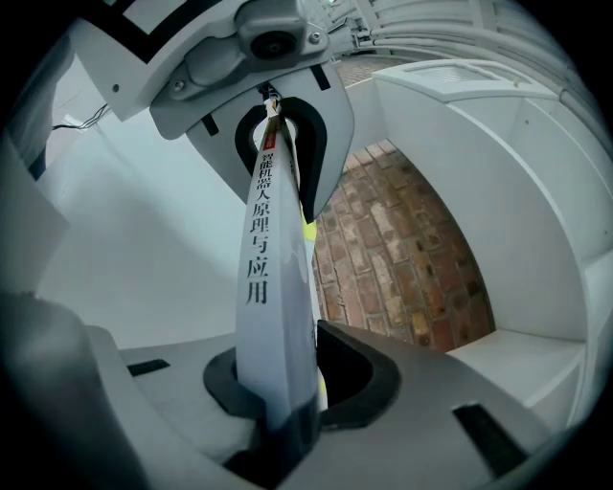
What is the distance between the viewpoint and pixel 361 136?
440mm

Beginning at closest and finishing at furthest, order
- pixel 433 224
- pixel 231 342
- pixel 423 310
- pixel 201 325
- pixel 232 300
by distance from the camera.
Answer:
pixel 231 342
pixel 201 325
pixel 232 300
pixel 423 310
pixel 433 224

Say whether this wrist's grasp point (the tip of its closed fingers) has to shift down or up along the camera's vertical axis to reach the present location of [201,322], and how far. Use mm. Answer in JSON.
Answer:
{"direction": "down", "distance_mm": 55}

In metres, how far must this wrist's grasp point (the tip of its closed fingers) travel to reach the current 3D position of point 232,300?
0.183

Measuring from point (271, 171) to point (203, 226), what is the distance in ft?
0.743

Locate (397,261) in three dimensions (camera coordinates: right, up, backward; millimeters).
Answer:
(268, -40, -384)

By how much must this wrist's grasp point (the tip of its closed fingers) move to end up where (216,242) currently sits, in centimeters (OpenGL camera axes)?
(-16.5, 6.4, -14.2)

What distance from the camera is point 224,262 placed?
247mm

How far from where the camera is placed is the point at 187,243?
19.3cm

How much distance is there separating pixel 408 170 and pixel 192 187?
670 millimetres

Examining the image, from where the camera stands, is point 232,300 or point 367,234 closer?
point 232,300

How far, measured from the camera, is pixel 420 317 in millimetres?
307

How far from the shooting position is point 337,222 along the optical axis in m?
0.534

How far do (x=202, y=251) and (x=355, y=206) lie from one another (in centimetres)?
49.7

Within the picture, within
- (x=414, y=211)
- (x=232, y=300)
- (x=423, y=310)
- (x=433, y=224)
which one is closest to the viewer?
(x=232, y=300)

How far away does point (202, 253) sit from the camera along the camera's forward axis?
21.3 centimetres

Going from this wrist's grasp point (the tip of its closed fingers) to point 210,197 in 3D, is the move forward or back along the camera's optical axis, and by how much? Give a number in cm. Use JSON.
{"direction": "forward", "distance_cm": 16.4}

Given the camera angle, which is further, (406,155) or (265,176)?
(406,155)

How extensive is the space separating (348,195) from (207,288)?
0.548 metres

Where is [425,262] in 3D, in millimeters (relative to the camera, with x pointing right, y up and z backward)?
(336, -41, -340)

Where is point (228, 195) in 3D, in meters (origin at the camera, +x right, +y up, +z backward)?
(-0.199, 0.134, -0.327)

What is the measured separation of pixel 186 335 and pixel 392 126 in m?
0.736

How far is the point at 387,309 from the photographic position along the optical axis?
0.359 m

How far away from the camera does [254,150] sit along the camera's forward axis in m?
0.082

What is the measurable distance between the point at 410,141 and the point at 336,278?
496 mm

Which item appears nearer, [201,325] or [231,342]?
[231,342]

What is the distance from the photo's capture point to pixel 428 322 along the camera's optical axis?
28.9 cm
